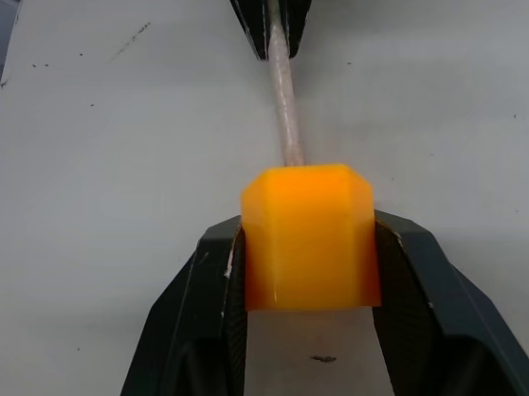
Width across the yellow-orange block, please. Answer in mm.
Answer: 29 mm
